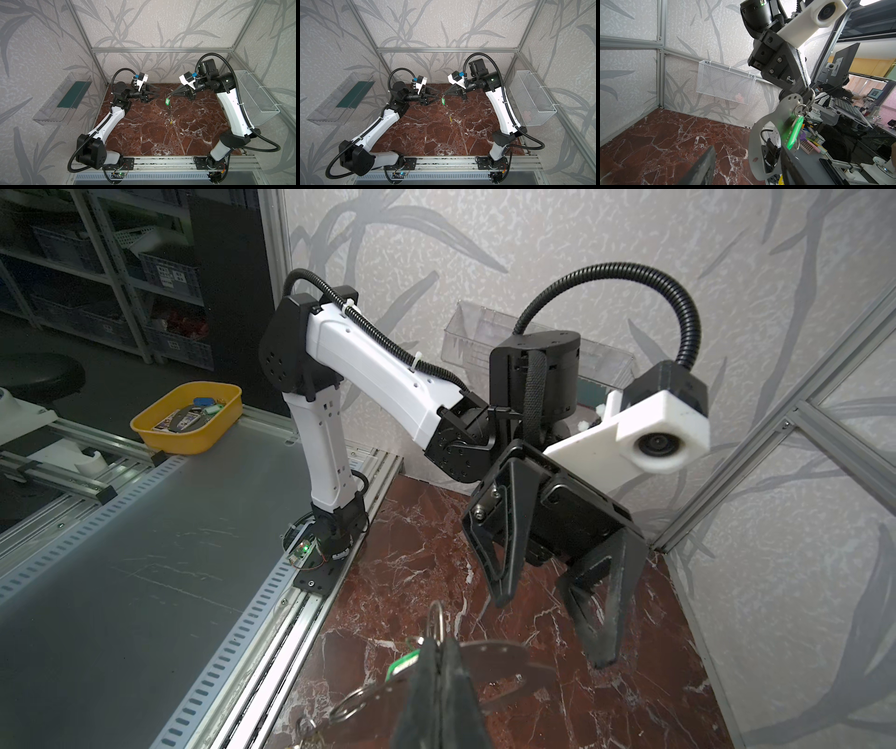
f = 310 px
The point at (767, 411) and the yellow tray at (188, 415): which of them is farther from the lens? Return JSON.
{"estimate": "yellow tray at (188, 415)"}
The point at (247, 431) and the point at (206, 504): which of them is farther from the lens? Return JSON.
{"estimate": "point at (247, 431)"}
The point at (567, 264) and the point at (202, 709): which of them is farther from the lens? Return JSON.
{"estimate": "point at (567, 264)"}
Report the depth value at the point at (728, 320). In cm, please. Return JSON.
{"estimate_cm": 54.8}
Say whether the point at (333, 497) is located less than 20 cm from the camera that shot this. Return JSON.
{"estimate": false}
Estimate, in the real 3D scene, the distance from the yellow tray at (188, 415) to the point at (567, 264). In cm, please. Return JSON.
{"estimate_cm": 94.1}
